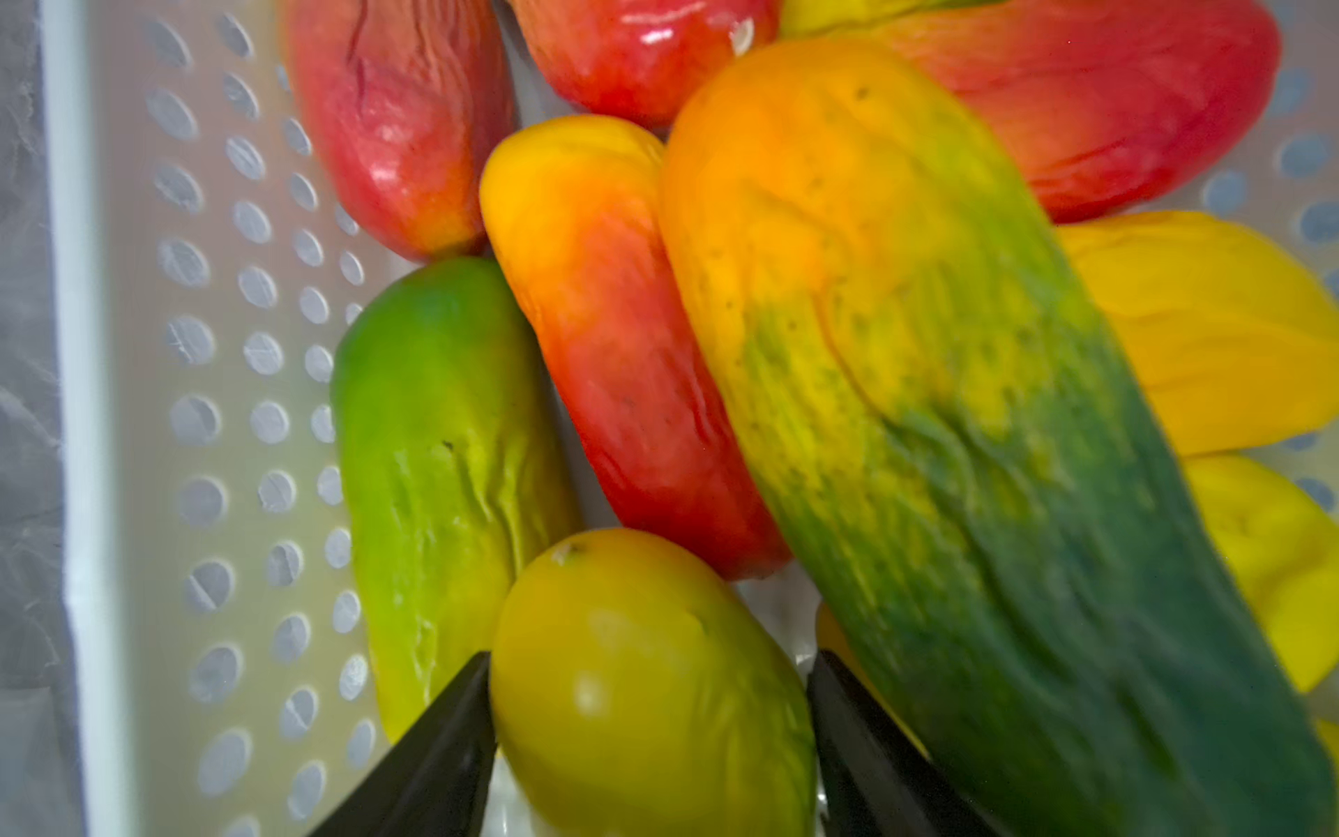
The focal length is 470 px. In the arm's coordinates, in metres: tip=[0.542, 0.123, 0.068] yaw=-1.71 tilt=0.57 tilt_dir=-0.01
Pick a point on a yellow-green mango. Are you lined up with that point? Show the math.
Yellow-green mango: pixel (636, 723)
Going straight down, the gripper lands at: (659, 676)
Gap right in the image ≈ -0.001 m
Gap up in the image ≈ 0.005 m (as if seen from straight overhead; perspective puts the point's pixel below the landing spot)
Image right, in the arm's axes = (cos(yaw), sin(yaw)) = (cos(-1.71), sin(-1.71)) = (-0.139, -0.990)
Image up, in the arm's axes = (-sin(yaw), cos(yaw)) = (0.990, -0.139)
Move = gap right · image right + gap up · image up = -0.001 · (-0.139, -0.990) + 0.005 · (0.990, -0.139) = (0.005, 0.000) m
Target = tip + move = (0.542, 0.123) + (0.005, 0.000) = (0.547, 0.123) m
Distance to move = √(0.005² + 0.000²) = 0.005 m
Lined up (within 0.02 m)? 0.005 < 0.02, so yes
